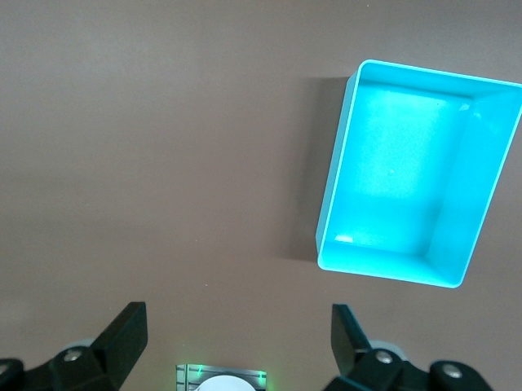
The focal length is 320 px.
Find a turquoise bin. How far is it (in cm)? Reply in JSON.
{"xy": [422, 140], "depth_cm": 55.2}
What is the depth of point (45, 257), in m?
0.628
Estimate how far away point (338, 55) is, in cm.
52.5
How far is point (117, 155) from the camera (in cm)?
57.4
